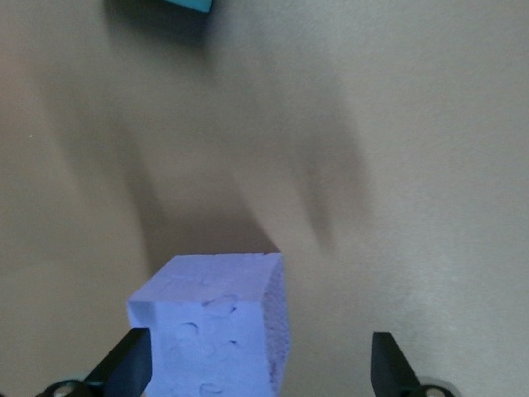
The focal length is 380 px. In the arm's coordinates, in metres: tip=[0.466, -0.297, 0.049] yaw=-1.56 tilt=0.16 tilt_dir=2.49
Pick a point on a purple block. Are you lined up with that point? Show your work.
Purple block: pixel (216, 334)
Where the gripper would land: (262, 351)
Offset right in the image ≈ -0.020 m
Offset up in the image ≈ 0.009 m
Image right, in the arm's axes = (cos(yaw), sin(yaw)) = (cos(-1.56), sin(-1.56)) = (0.011, -1.000)
Image up, in the arm's axes = (-sin(yaw), cos(yaw)) = (1.000, 0.011)
Move = offset right × image right + offset up × image up = -0.020 × (0.011, -1.000) + 0.009 × (1.000, 0.011) = (0.009, 0.020) m
New position = tip + move = (0.466, -0.297) + (0.009, 0.020) = (0.475, -0.277) m
Distance to move = √(0.009² + 0.020²) = 0.022 m
Lined up (within 0.02 m)? 0.022 ≥ 0.02, so no
